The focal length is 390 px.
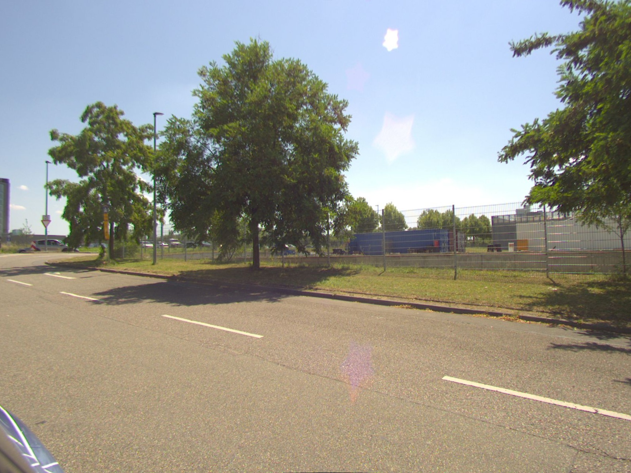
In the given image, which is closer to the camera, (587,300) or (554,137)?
(587,300)

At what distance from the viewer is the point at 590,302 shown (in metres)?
7.21

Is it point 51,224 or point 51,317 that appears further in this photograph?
point 51,224

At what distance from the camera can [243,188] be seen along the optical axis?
11618mm

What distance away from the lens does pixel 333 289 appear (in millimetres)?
10261

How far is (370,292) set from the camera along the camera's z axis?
953 centimetres

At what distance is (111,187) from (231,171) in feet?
45.5

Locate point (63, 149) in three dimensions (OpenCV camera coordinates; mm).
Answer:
(-13602, -4571, 21811)

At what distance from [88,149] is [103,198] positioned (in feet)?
10.8

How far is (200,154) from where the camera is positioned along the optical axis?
1270 centimetres

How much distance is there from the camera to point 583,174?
23.3ft

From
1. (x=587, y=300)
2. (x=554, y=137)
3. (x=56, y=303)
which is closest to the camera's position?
(x=587, y=300)

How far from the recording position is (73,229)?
22009mm

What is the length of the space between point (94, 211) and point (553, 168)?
2140 cm

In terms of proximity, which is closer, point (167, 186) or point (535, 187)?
point (535, 187)

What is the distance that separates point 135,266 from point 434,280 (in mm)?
14237

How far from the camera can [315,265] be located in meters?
15.9

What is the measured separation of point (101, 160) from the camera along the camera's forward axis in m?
21.7

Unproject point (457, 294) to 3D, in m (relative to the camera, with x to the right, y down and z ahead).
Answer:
(3.15, 1.25, 8.60)

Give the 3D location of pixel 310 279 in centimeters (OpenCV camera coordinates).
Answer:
(-15, 131, 1241)

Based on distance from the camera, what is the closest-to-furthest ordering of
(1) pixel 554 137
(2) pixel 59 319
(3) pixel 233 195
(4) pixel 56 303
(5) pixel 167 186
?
(2) pixel 59 319, (1) pixel 554 137, (4) pixel 56 303, (3) pixel 233 195, (5) pixel 167 186

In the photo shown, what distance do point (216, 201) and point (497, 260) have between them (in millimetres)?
8990

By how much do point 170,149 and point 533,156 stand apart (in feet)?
35.2
